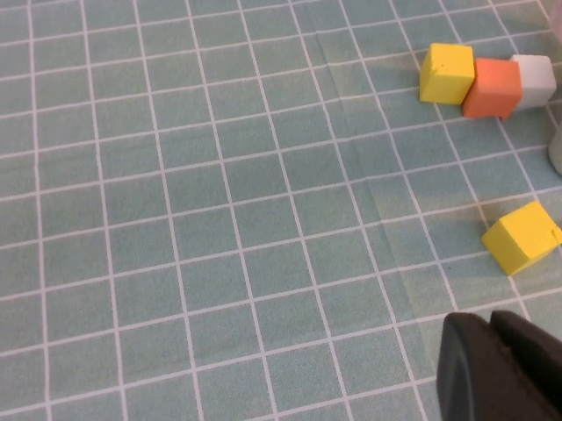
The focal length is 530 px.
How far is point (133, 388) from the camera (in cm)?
35.8
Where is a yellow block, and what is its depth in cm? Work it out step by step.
Pixel: (522, 238)
Endpoints: (505, 215), (539, 259)
Apparent size = sqrt((539 - 505)^2 + (259 - 215)^2) = 56 px
True size: about 3.7 cm
Depth = focal length * true size / apparent size = 530 * 3.7 / 56 = 35.0 cm
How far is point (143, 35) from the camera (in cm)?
49.4
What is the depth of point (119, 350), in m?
0.369
